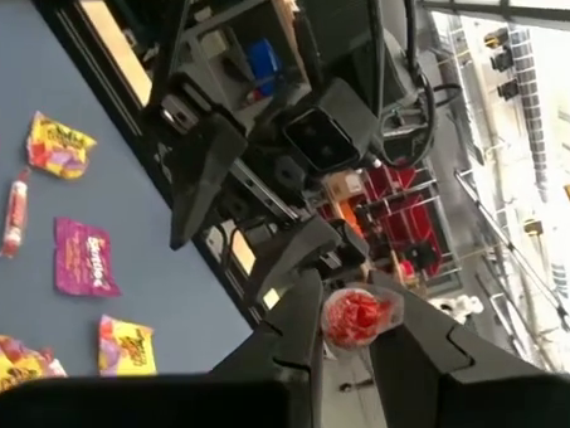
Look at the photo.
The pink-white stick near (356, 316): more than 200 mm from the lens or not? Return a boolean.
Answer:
False
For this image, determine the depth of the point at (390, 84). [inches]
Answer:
Around 12.0 in
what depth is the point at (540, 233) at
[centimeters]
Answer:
Around 428.8 cm
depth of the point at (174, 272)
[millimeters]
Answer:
Around 590 mm
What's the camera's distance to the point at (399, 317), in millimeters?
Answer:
Around 76 mm
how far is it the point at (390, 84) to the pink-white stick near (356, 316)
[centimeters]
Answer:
Around 26.2 cm
